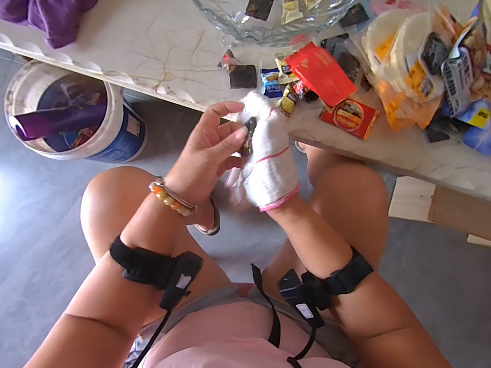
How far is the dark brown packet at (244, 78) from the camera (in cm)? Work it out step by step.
Opposite edges: (229, 77), (257, 77)
Real size ≈ 4.2 cm
Apparent size = 257 - 229 = 28 px
Focal length ≈ 220 px
Depth = focal length * real size / apparent size = 220 * 4.2 / 28 = 33.0 cm
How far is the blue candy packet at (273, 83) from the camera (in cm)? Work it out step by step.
Opposite edges: (275, 67), (275, 98)
Real size ≈ 4.6 cm
Apparent size = 98 - 67 = 31 px
Depth = focal length * real size / apparent size = 220 * 4.6 / 31 = 32.6 cm
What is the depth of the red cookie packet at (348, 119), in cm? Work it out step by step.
Opposite edges: (324, 106), (371, 129)
Real size ≈ 7.9 cm
Apparent size = sqrt((371 - 324)^2 + (129 - 106)^2) = 52 px
Depth = focal length * real size / apparent size = 220 * 7.9 / 52 = 33.4 cm
